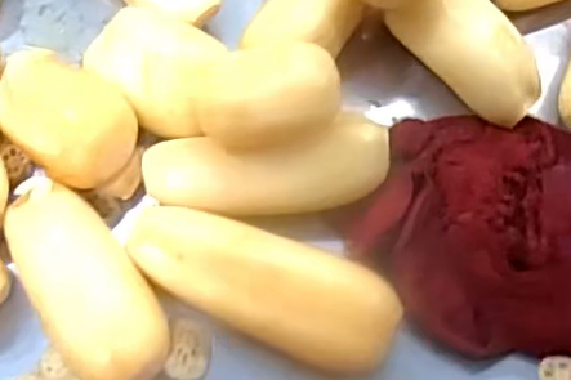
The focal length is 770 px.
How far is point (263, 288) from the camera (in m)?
0.523
